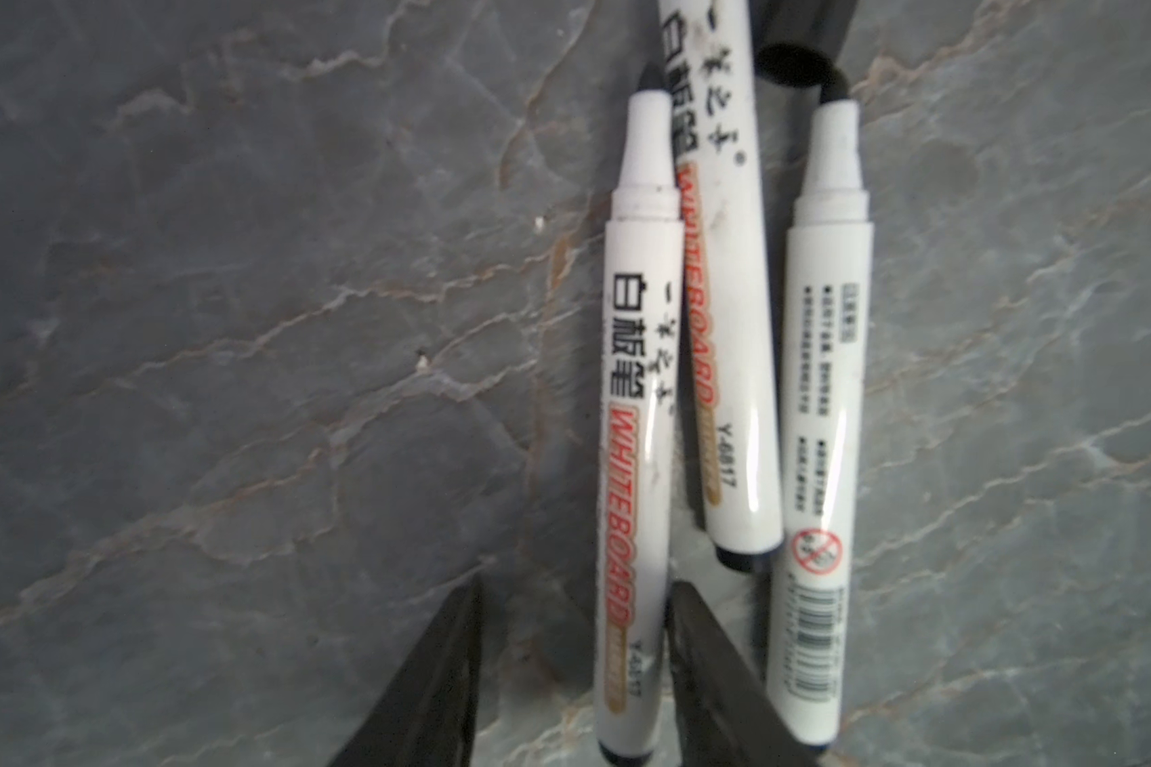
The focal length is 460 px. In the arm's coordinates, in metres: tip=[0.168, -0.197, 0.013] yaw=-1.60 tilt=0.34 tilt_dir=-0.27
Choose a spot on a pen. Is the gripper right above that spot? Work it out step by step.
Pen: at (643, 232)
Going straight down, the gripper lands at: (557, 600)
Gap right in the image: about 0.013 m
Gap up in the image: about 0.071 m
Image right, in the arm's axes = (cos(yaw), sin(yaw)) = (cos(-1.60), sin(-1.60)) = (-0.029, -1.000)
Image up, in the arm's axes = (-sin(yaw), cos(yaw)) = (1.000, -0.029)
Move = gap right * image right + gap up * image up = 0.013 * (-0.029, -1.000) + 0.071 * (1.000, -0.029) = (0.071, -0.015) m
Target = tip + move = (0.168, -0.197) + (0.071, -0.015) = (0.239, -0.212) m
Distance to move = sqrt(0.071^2 + (-0.015)^2) = 0.073 m
Lined up (within 0.02 m)? 0.073 >= 0.02, so no
